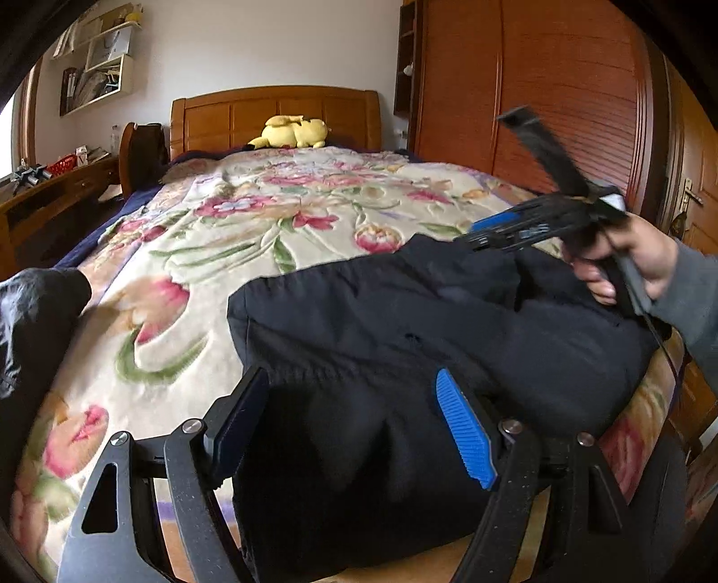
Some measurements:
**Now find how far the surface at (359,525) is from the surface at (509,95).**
around 1326 mm

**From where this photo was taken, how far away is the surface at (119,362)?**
around 187 mm

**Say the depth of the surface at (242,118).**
around 1328 mm

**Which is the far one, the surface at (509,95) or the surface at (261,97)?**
the surface at (261,97)

